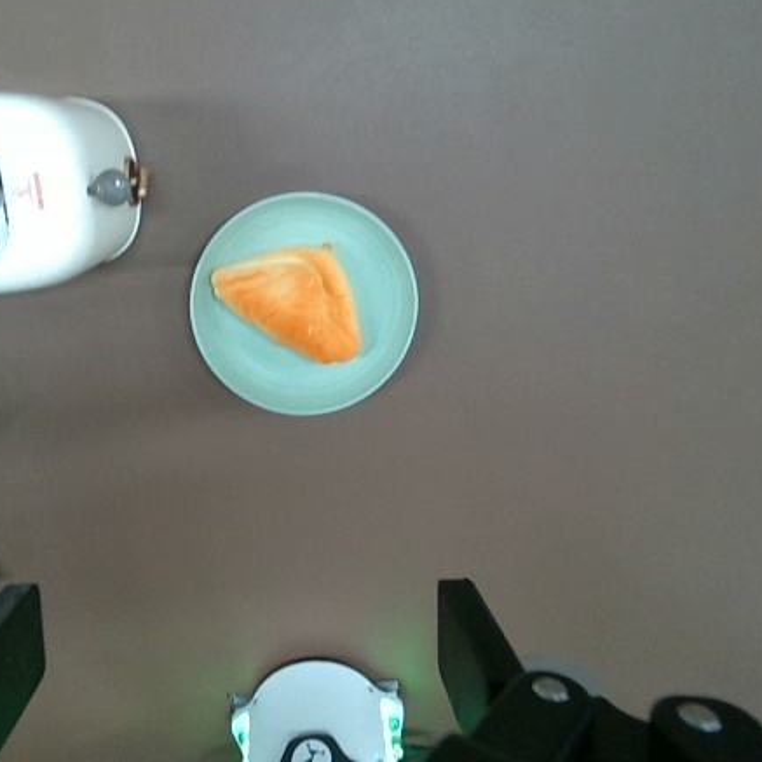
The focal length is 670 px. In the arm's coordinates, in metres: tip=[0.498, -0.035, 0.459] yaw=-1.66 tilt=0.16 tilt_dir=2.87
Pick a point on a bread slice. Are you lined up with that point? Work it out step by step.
Bread slice: at (290, 292)
Spot straight below the gripper: (291, 266)
Offset right in the picture ≈ -0.001 m
Offset up in the picture ≈ -0.020 m
Picture right, in the arm's axes = (cos(yaw), sin(yaw)) = (cos(-1.66), sin(-1.66)) = (-0.089, -0.996)
Picture up, in the arm's axes = (-sin(yaw), cos(yaw)) = (0.996, -0.089)
Move = offset right · picture right + offset up · picture up = -0.001 · (-0.089, -0.996) + (-0.020) · (0.996, -0.089) = (-0.020, 0.003) m
Goal = tip + move = (0.498, -0.035) + (-0.020, 0.003) = (0.478, -0.032) m
Length of the move = √((-0.020)² + 0.003²) = 0.02022 m
Lined up (within 0.02 m)? 0.02022 ≥ 0.02, so no
